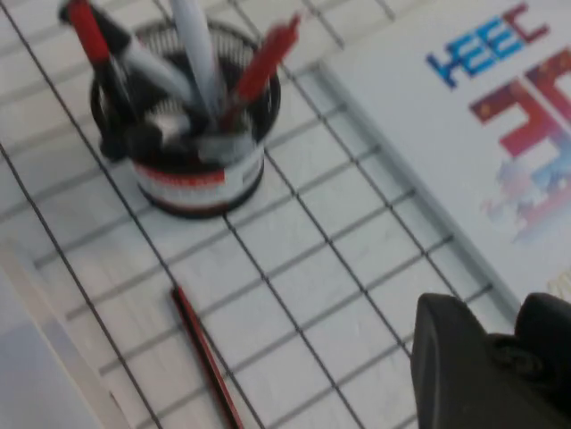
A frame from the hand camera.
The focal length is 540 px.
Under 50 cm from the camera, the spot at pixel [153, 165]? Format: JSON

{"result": true}

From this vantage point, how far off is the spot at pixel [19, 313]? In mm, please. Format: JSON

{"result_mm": 271}

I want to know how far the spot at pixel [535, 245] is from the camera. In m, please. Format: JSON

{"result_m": 0.342}

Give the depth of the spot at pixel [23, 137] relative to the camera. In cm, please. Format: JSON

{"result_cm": 35.4}

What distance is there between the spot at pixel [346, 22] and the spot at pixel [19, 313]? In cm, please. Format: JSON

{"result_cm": 29.5}

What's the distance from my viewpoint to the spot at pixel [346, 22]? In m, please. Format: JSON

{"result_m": 0.404}

